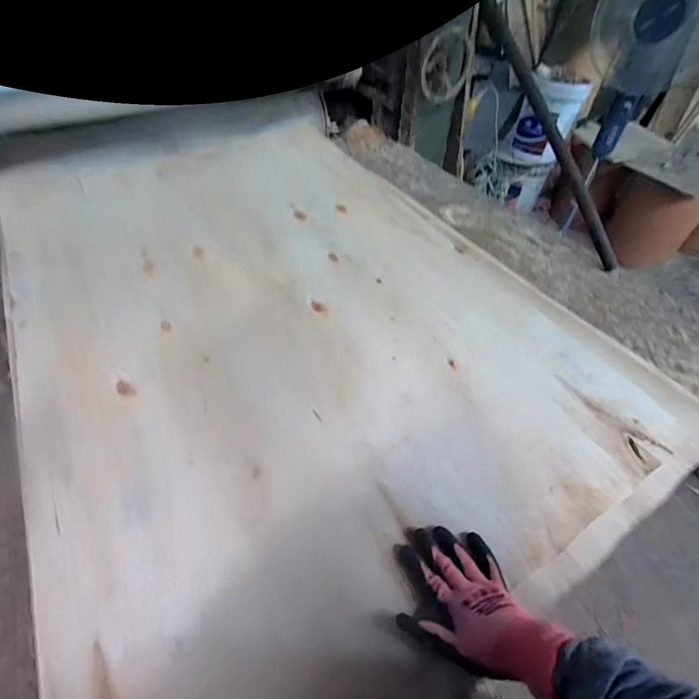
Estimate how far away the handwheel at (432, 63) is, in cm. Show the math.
Opposite edges: (462, 27), (430, 103)
Real size ≈ 22.3 cm
Apparent size = √((462 − 430)² + (103 − 27)²) = 82 px
Focal length ≈ 380 px
Depth = focal length × real size / apparent size = 380 × 22.3 / 82 = 103.3 cm
